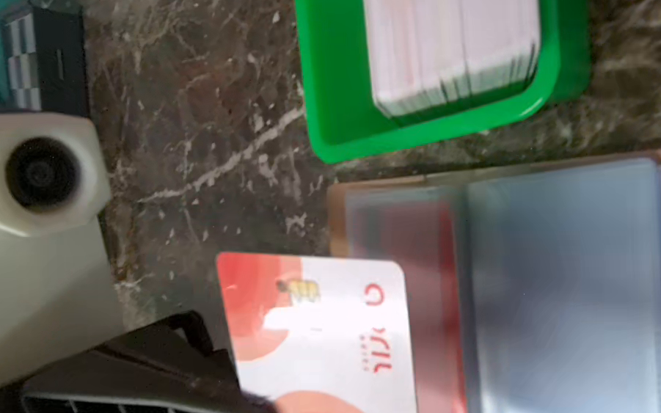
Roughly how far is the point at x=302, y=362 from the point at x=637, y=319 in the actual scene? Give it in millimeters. Approximately 91 mm.
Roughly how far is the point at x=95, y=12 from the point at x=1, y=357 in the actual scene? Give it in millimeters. Approximately 388 mm.
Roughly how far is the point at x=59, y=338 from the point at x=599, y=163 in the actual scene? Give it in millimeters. Approximately 173 mm.
